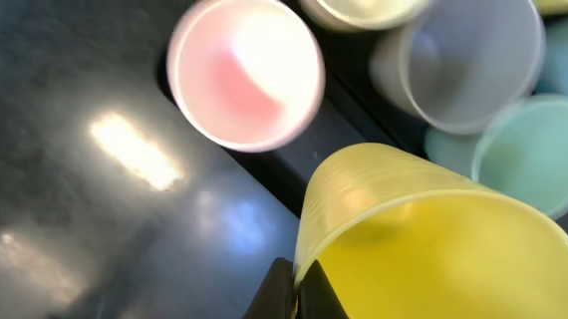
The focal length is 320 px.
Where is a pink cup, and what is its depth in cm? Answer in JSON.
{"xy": [246, 70], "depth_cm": 18.4}
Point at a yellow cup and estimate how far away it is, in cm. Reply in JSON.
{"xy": [454, 269], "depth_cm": 12.2}
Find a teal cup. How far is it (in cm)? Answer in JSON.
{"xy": [531, 159], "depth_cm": 20.5}
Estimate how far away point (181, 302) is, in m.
0.28
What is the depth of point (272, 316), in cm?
6.8
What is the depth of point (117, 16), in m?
0.23
